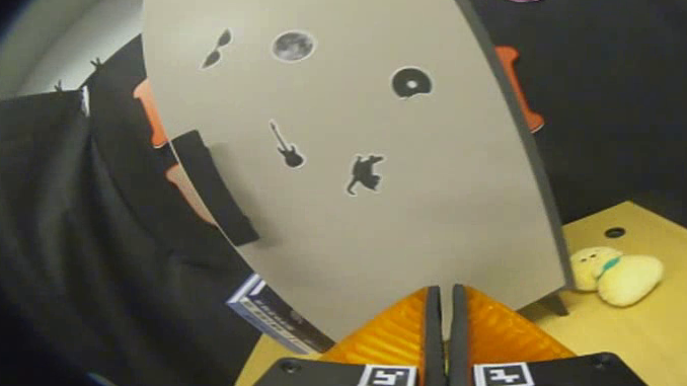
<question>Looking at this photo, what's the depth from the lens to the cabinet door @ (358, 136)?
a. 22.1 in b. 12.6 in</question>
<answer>b</answer>
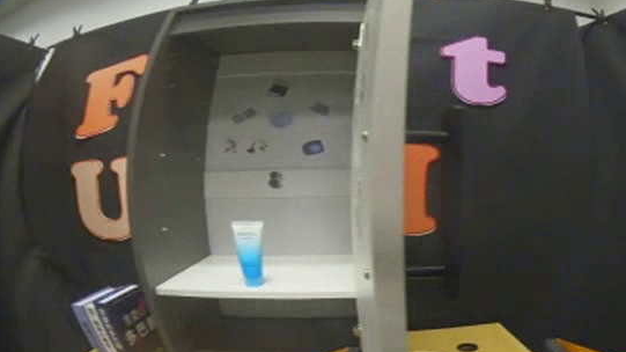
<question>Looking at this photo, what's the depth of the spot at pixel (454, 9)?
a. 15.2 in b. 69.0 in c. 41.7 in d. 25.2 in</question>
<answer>c</answer>
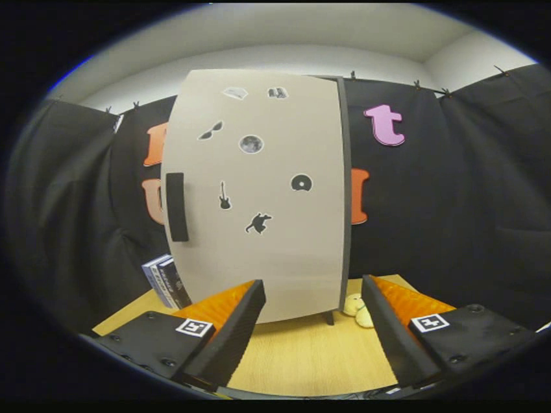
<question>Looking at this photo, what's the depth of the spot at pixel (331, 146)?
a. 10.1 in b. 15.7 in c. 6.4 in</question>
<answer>b</answer>
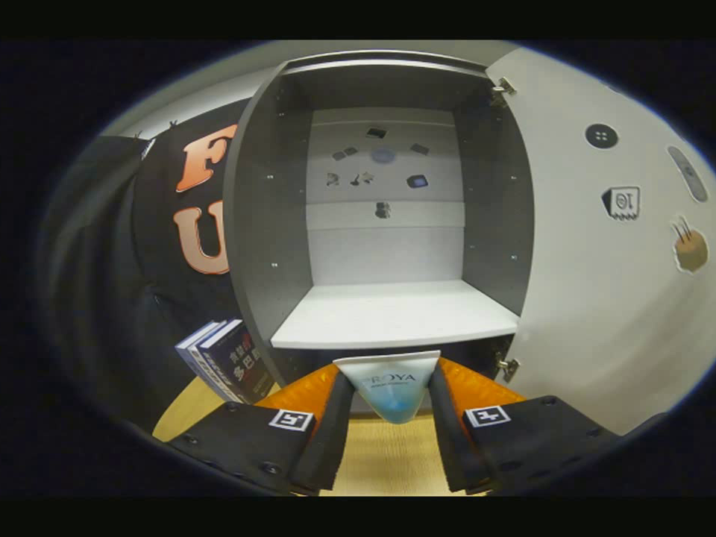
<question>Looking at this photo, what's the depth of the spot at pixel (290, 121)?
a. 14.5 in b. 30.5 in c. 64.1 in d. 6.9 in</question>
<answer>a</answer>
